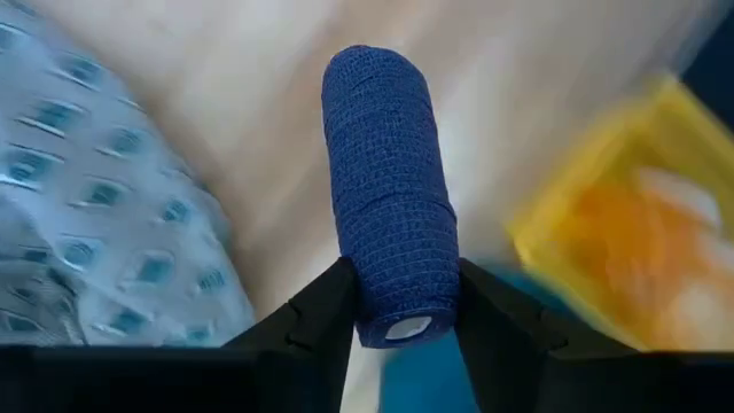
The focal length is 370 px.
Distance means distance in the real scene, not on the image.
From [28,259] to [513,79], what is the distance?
283 mm

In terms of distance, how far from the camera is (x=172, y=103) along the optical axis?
0.217 m

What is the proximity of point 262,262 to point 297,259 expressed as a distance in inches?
0.87

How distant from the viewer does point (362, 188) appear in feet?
0.359

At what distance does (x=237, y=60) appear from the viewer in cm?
21.7

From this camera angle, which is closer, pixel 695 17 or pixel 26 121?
pixel 26 121

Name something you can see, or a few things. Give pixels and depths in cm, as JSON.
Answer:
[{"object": "yellow tray", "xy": [625, 230], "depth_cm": 21.5}]

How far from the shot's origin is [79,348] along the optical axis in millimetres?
35

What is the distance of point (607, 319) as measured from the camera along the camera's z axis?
199mm

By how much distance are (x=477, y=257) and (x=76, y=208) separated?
219 mm

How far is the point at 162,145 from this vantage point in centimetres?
19.1

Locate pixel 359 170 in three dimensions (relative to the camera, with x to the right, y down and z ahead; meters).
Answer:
(-0.002, -0.011, 0.113)

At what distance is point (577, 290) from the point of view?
0.192 metres

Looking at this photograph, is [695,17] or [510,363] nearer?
[510,363]

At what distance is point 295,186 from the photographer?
9.06 inches

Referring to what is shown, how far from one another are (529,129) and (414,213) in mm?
172

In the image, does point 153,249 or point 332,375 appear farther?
point 153,249

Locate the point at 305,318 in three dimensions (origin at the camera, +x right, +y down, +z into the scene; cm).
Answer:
(-1.1, 2.0, 6.7)
